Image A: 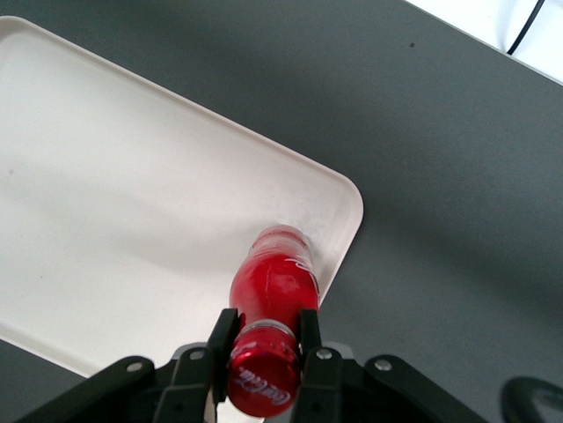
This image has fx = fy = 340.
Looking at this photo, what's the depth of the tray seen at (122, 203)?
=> 31.3 centimeters.
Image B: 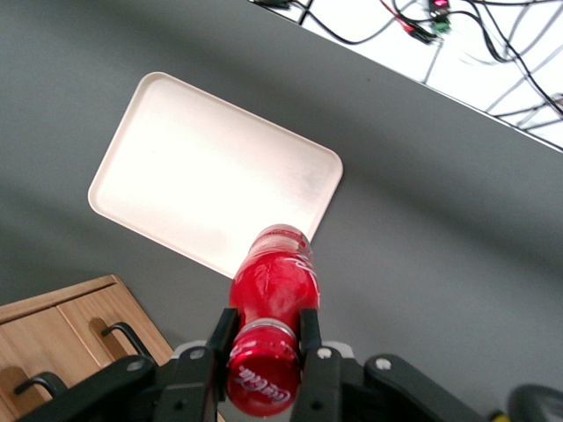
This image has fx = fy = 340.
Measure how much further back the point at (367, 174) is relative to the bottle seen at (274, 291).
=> 42.3 centimeters.
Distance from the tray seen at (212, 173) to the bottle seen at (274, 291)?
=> 45.7 centimeters.
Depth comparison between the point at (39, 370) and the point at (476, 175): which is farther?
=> The point at (476, 175).
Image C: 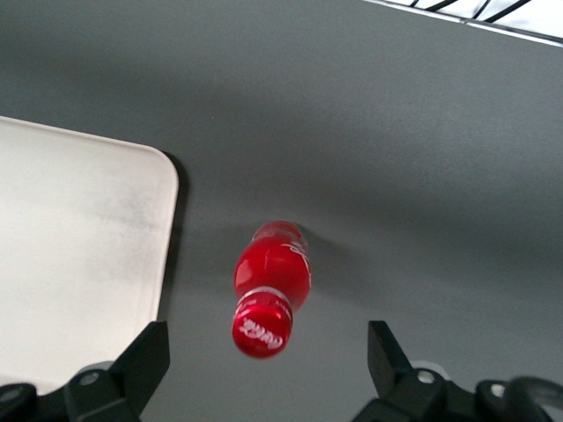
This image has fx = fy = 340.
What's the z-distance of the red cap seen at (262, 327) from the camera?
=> 14.9 centimeters.
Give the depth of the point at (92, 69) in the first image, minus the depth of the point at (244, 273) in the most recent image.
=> 10.5 centimeters.
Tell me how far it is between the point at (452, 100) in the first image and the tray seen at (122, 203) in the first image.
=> 32.5 centimeters.
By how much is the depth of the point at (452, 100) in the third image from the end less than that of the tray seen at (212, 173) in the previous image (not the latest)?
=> 26.4 centimeters.
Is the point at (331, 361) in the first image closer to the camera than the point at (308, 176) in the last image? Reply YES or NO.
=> YES.
